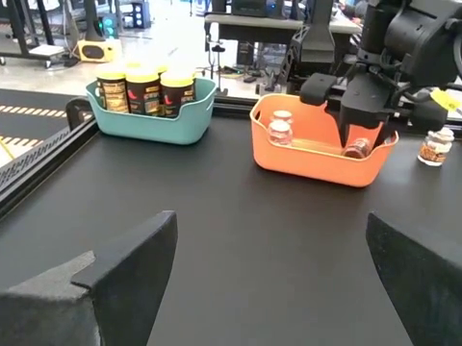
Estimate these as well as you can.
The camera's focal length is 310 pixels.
**How long do you think the jar @ (436,145) is? Report lengths in centimetres. Use a full sentence.**
The real-world length of the jar @ (436,145) comes to approximately 6.3 cm.

